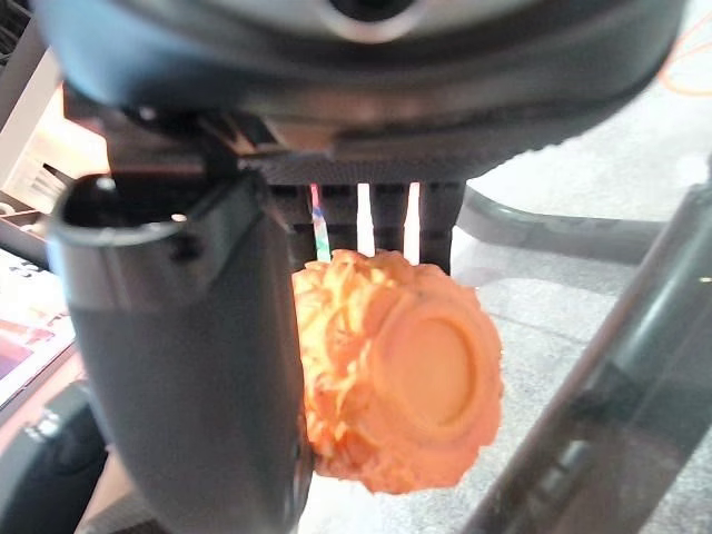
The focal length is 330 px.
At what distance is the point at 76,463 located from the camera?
0.14 m

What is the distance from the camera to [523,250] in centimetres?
66.8

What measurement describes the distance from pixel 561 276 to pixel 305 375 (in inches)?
24.01

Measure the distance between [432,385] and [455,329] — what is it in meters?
0.02

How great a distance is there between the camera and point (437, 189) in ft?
0.33

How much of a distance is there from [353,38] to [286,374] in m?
0.06

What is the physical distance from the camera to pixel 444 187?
97 mm

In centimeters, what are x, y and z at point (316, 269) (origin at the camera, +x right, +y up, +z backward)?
(-1.4, 0.3, -12.2)

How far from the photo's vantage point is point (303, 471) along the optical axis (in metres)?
0.08

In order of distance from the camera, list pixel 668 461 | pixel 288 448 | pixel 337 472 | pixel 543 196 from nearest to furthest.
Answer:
pixel 288 448 → pixel 337 472 → pixel 668 461 → pixel 543 196

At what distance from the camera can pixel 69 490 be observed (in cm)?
13.4

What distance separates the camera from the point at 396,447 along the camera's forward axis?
0.10 m

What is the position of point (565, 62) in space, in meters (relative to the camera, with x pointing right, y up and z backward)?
(0.030, 0.030, -0.047)

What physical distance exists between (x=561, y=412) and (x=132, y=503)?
192 mm

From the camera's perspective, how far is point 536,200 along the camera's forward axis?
0.67 metres

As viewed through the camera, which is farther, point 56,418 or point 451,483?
point 56,418

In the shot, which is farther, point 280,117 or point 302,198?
point 302,198

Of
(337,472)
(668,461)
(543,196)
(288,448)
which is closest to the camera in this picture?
(288,448)

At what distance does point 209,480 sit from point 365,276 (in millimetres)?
70

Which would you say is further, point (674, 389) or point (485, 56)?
point (674, 389)

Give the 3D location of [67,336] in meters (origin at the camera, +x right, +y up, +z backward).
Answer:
(-1.062, -0.213, -1.246)

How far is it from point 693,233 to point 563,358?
41.5cm

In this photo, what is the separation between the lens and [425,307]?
103 millimetres
